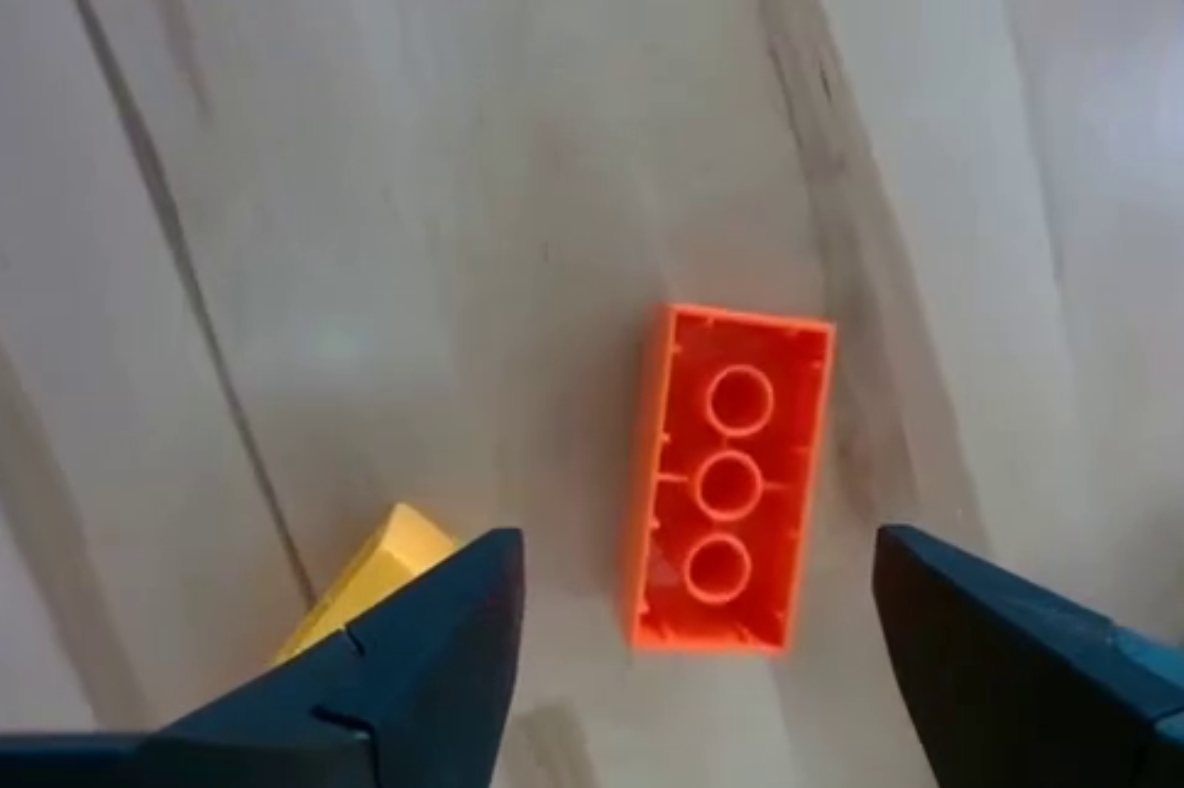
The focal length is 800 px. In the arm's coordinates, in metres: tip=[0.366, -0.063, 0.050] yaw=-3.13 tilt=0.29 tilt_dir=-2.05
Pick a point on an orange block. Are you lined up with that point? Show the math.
Orange block: pixel (727, 480)
Going straight down, the gripper lands at: (669, 512)
Offset right in the picture: about 0.011 m
Offset up in the picture: about 0.006 m
Picture right, in the arm's axes = (cos(yaw), sin(yaw)) = (cos(-3.13), sin(-3.13)) = (-1.000, -0.012)
Picture up, in the arm's axes = (-sin(yaw), cos(yaw)) = (0.012, -1.000)
Move = offset right * picture right + offset up * picture up = 0.011 * (-1.000, -0.012) + 0.006 * (0.012, -1.000) = (-0.011, -0.006) m
Goal = tip + move = (0.366, -0.063) + (-0.011, -0.006) = (0.355, -0.069) m
Distance to move = sqrt((-0.011)^2 + (-0.006)^2) = 0.013 m
Lined up (within 0.02 m)? 0.013 < 0.02, so yes
